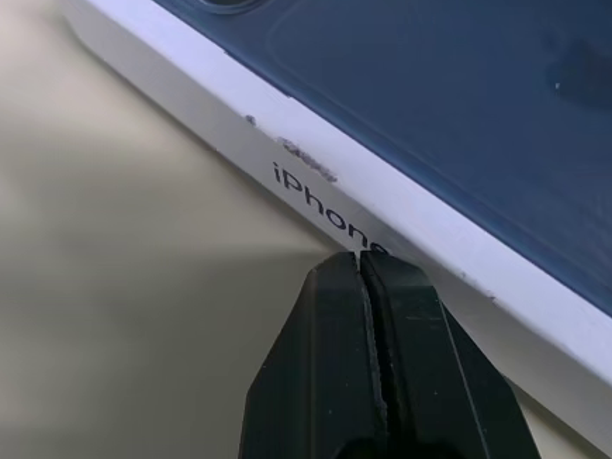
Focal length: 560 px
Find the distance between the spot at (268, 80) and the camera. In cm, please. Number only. 9.8
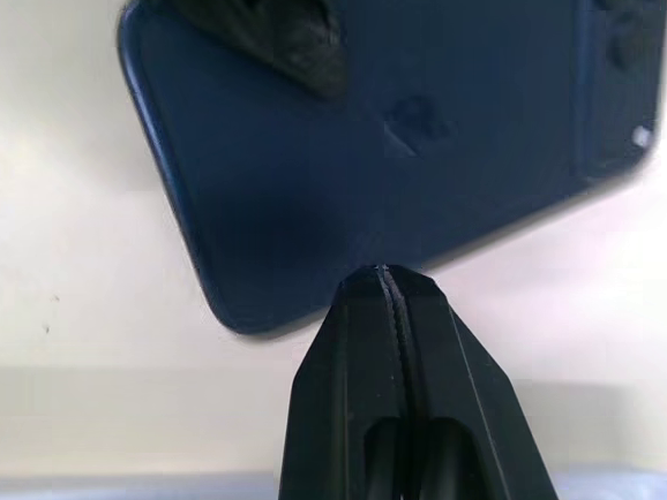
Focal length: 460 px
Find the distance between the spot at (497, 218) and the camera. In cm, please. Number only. 13.2
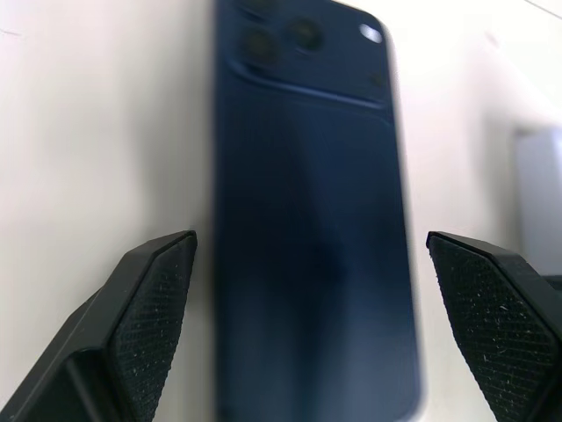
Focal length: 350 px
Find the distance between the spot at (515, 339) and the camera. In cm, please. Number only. 6.4
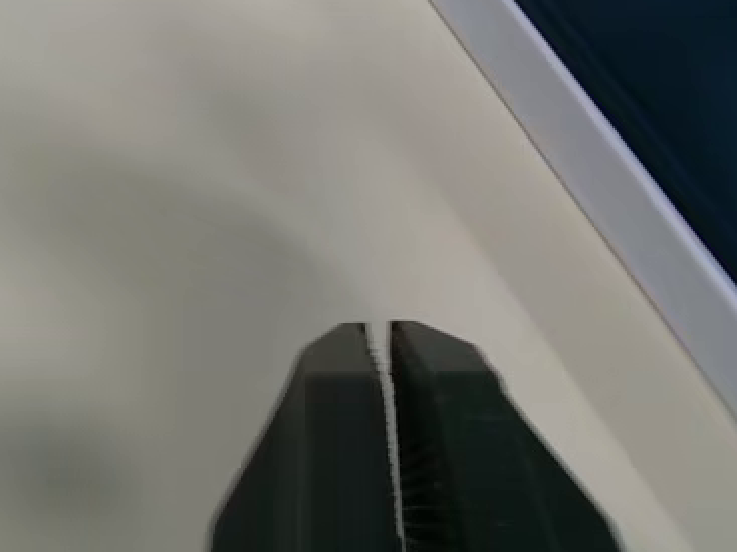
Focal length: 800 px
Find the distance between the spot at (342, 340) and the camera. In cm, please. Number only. 9.0
